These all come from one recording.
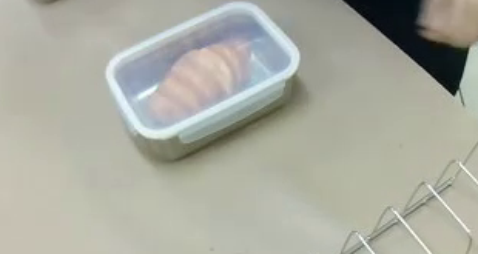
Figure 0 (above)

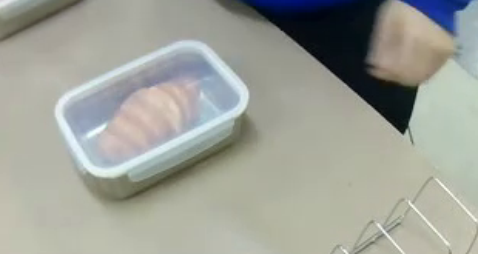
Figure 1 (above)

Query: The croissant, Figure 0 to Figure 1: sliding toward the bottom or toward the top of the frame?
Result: Toward the bottom.
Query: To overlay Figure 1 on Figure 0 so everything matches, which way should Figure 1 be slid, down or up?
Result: Up.
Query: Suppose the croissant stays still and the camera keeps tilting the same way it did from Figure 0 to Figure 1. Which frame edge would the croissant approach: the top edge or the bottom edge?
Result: The bottom edge.
